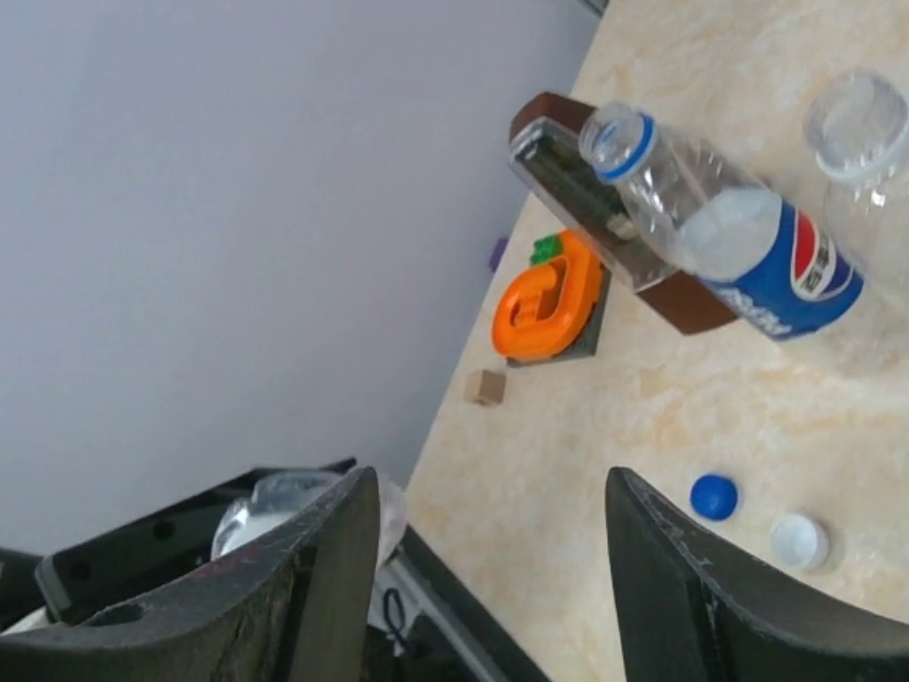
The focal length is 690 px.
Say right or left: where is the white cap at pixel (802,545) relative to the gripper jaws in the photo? right
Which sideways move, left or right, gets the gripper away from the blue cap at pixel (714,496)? left
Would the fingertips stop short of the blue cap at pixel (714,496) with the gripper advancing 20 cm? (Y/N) N
